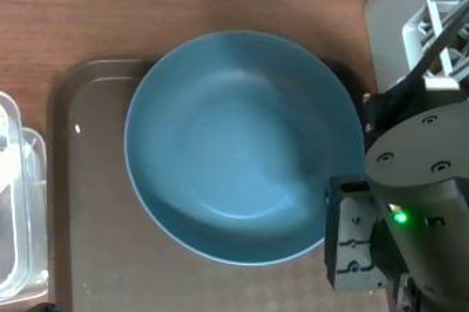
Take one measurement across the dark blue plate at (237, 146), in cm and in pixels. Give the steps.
True span ≈ 19.8 cm
Edges: (181, 242), (300, 47)
Span in the image = √((300 - 181)² + (242 - 47)²) = 228 px
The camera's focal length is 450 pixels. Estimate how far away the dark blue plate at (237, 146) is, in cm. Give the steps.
Distance from the camera = focal length × true span / span in the image = 450 × 19.8 / 228 = 39.1 cm
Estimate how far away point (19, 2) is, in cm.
40.6
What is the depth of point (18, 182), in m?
0.353
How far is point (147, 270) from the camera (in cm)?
37.3
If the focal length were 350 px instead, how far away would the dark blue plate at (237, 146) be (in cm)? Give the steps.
Distance from the camera = focal length × true span / span in the image = 350 × 19.8 / 228 = 30.4 cm
